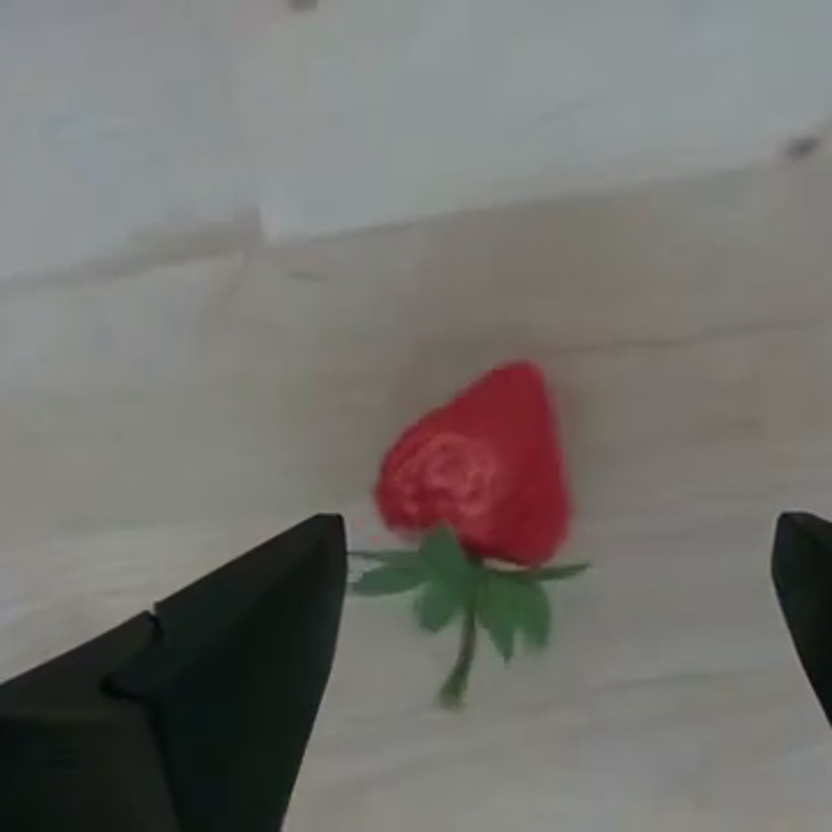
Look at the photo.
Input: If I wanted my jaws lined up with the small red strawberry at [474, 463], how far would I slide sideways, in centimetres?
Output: 1.4 centimetres to the left.
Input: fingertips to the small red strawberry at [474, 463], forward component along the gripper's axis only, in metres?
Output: Around 0.006 metres forward.
